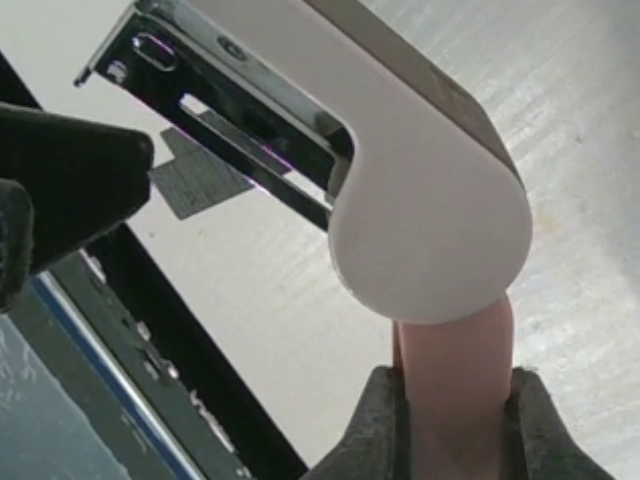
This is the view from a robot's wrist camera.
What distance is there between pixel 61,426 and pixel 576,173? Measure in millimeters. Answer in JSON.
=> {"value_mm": 380}
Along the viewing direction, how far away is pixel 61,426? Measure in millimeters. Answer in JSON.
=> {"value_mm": 475}
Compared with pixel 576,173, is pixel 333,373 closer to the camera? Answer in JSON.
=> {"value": false}
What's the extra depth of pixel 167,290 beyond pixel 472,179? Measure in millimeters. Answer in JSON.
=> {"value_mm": 216}
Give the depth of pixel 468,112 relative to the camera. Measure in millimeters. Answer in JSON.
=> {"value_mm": 112}
